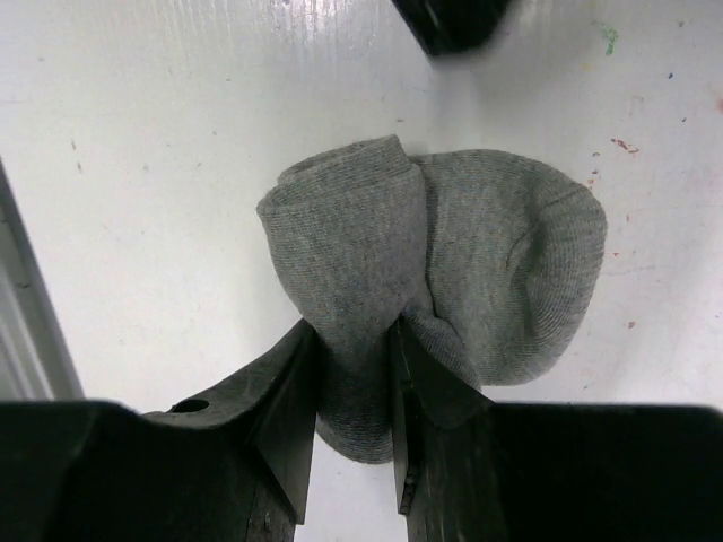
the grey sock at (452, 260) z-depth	14 cm
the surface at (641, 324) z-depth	15 cm
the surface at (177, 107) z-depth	15 cm
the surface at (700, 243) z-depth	14 cm
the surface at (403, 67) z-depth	14 cm
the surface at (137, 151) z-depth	16 cm
